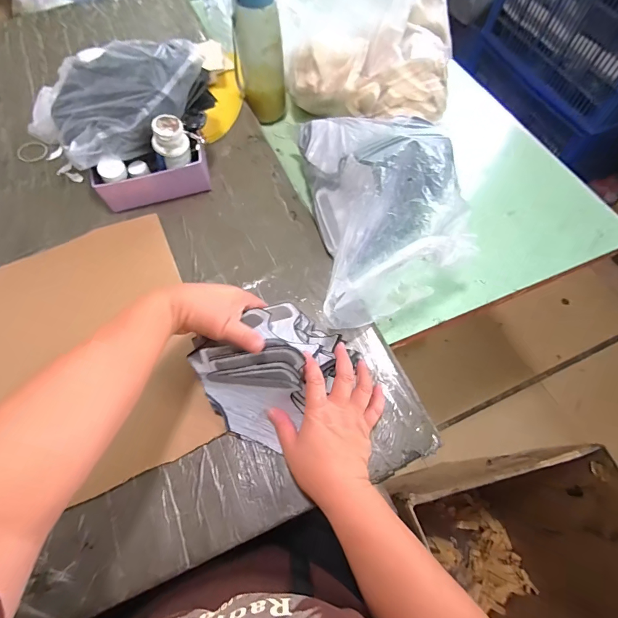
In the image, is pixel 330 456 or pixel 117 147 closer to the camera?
pixel 330 456

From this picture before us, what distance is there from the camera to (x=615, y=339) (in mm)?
1270

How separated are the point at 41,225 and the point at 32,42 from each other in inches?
21.39

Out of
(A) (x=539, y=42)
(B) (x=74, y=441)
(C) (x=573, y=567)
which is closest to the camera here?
(B) (x=74, y=441)

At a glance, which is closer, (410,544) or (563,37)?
(410,544)

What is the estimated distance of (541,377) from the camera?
123.6 centimetres

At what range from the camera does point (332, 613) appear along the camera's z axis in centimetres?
25.8

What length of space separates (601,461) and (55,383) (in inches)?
27.82

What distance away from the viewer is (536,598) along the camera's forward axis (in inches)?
31.15

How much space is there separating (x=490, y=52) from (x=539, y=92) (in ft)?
0.916

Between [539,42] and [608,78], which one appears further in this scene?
[539,42]

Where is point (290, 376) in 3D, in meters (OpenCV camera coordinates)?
(-0.020, 0.073, 0.370)

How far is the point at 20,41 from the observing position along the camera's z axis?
77.0cm

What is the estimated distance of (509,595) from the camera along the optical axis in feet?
2.654

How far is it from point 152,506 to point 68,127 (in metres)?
0.512

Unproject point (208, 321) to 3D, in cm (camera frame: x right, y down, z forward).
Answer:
(-10.3, 1.3, 35.1)

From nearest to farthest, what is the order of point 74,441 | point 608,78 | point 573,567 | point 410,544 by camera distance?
1. point 74,441
2. point 410,544
3. point 573,567
4. point 608,78

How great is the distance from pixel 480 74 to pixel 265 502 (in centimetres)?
172.9

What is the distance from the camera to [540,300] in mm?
1378

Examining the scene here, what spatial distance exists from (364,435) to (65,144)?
0.561 metres

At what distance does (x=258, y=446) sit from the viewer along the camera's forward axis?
398 millimetres

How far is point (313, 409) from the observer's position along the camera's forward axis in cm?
35.9

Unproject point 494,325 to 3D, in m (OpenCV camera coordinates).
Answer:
(0.614, 0.058, 1.175)
